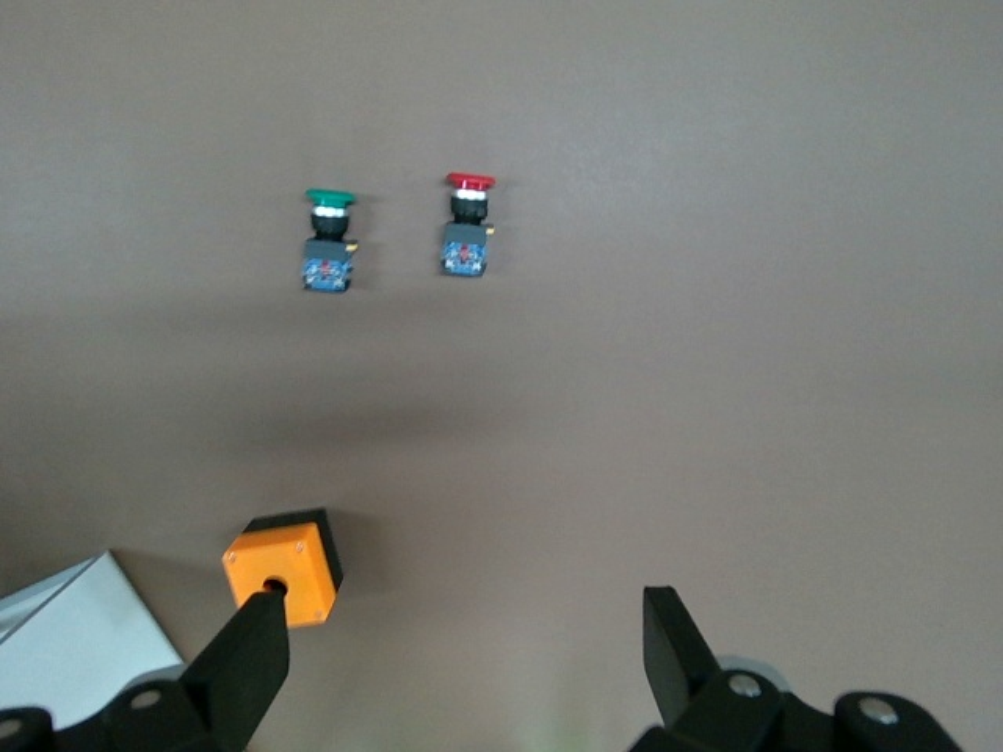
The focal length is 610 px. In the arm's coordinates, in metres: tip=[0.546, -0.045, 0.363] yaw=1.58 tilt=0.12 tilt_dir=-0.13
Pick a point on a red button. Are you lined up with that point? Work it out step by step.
Red button: pixel (466, 231)
Spot straight below the gripper: (495, 346)
Error right in the picture ≈ -0.021 m
Error up in the picture ≈ 0.098 m
Picture right, in the arm's axes = (cos(yaw), sin(yaw)) = (cos(1.58), sin(1.58)) = (-0.009, 1.000)
Picture up, in the arm's axes = (-sin(yaw), cos(yaw)) = (-1.000, -0.009)
Move = error right × picture right + error up × picture up = -0.021 × (-0.009, 1.000) + 0.098 × (-1.000, -0.009) = (-0.098, -0.022) m
Goal = tip + move = (0.546, -0.045) + (-0.098, -0.022) = (0.448, -0.067) m
Distance to move = √((-0.098)² + (-0.022)²) = 0.100 m
Lined up (within 0.02 m)? 0.100 ≥ 0.02, so no
